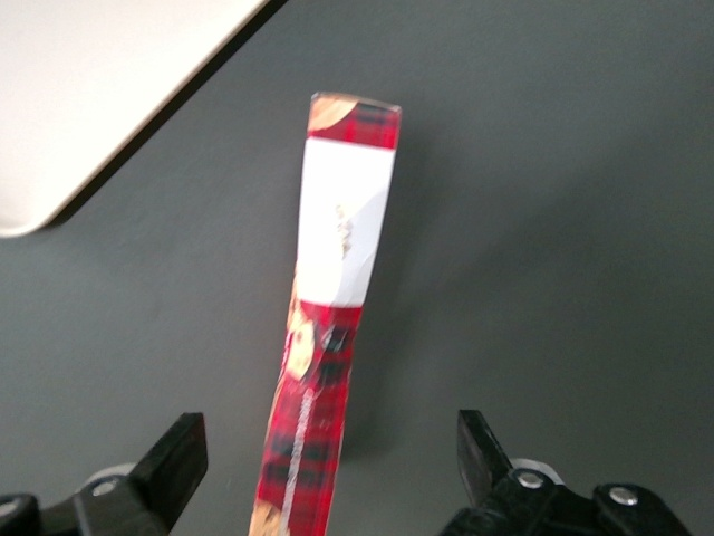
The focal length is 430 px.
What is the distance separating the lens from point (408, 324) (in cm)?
28.8

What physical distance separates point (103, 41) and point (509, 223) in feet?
0.886

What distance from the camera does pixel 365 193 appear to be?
187 millimetres

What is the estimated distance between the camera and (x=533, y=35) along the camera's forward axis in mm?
259

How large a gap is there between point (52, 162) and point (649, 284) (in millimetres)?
391

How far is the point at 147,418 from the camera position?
0.965 feet

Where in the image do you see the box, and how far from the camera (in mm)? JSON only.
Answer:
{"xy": [327, 335], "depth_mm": 192}

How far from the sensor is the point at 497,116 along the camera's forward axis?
0.877ft

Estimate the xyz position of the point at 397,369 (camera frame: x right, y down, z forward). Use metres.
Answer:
(0.025, 0.064, 0.292)

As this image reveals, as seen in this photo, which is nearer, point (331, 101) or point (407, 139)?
point (331, 101)

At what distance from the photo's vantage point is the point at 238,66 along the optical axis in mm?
258

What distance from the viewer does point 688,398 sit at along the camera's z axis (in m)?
0.301

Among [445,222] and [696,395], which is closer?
[445,222]

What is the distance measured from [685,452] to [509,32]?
31.2cm

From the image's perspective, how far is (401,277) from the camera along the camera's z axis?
0.283 meters

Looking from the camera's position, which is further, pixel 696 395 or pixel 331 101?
pixel 696 395

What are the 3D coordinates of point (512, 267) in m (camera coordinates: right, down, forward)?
(0.100, -0.004, 0.284)

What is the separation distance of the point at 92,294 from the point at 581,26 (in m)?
0.348
